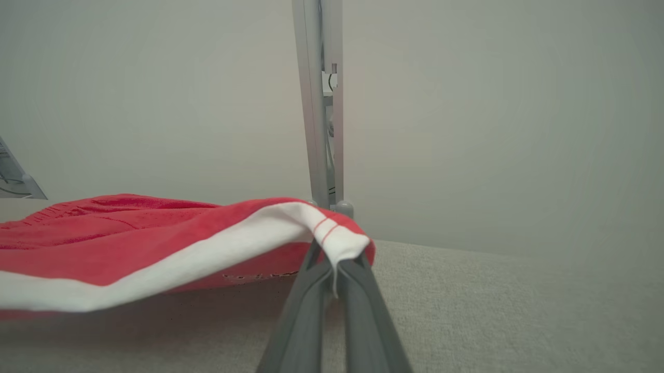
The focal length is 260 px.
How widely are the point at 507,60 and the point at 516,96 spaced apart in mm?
54

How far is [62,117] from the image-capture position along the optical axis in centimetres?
62.1

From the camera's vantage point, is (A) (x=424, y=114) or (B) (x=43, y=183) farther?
(B) (x=43, y=183)

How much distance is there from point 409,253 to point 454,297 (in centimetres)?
5.2

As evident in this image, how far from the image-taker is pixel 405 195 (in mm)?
511

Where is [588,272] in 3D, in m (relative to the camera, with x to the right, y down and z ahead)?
(0.201, 0.052, 0.192)

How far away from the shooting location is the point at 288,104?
1.547 feet

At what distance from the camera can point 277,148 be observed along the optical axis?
1.724ft

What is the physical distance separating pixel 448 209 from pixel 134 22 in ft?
2.265

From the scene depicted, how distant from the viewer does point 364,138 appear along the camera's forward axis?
473 mm

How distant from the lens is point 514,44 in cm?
34.1

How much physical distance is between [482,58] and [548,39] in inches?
3.21

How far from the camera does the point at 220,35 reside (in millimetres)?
434

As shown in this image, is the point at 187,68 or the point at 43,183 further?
the point at 43,183

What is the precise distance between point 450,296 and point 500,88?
0.352m

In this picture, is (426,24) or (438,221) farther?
(438,221)

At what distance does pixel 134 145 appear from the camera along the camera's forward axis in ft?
2.013

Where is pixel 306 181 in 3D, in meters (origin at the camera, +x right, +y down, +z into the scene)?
(-0.053, -0.055, 0.548)

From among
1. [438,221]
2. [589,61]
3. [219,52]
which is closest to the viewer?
[589,61]

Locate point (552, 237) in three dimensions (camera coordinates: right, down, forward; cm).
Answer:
(41.9, 5.7, 47.2)

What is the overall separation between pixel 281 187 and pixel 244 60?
25.4cm

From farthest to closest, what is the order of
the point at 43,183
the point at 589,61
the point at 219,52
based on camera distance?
the point at 43,183 → the point at 219,52 → the point at 589,61

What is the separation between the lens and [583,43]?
31.9 cm
